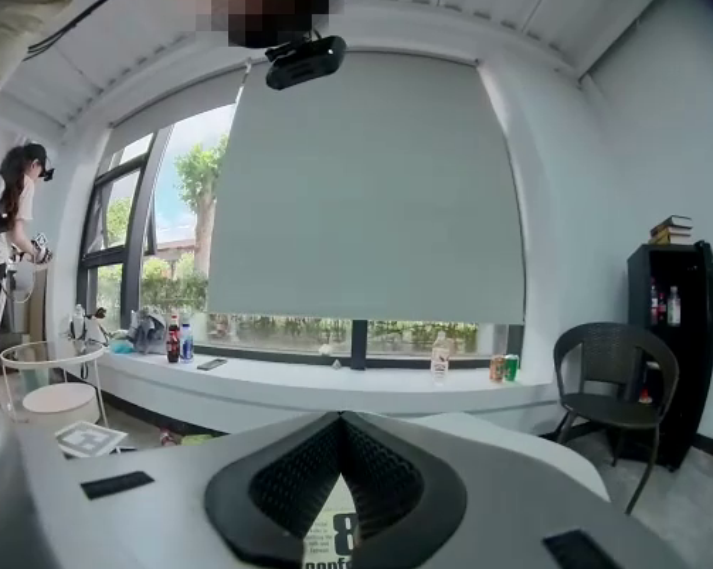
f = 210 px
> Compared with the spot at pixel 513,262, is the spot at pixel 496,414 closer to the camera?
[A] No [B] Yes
B
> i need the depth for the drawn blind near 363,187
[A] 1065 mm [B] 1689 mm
A
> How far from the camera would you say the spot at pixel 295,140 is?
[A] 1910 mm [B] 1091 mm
B
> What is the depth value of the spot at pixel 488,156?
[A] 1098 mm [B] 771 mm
A
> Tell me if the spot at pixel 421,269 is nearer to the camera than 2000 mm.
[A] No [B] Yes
B
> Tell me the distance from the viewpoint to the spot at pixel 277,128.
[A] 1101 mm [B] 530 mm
A
